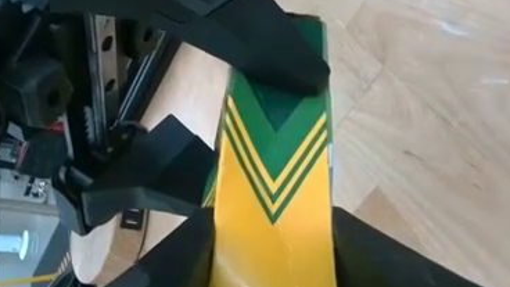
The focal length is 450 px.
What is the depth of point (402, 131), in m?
0.224
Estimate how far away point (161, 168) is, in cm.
19.0
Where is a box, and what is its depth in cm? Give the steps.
Location: (272, 216)
Edges: (214, 233), (331, 230)
Size in pixels = √((331 - 214)² + (233 - 230)²) = 117 px
Physical size ≈ 2.4 cm
Distance = focal length × physical size / size in pixels = 450 × 2.4 / 117 = 9.2 cm
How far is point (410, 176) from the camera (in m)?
0.215
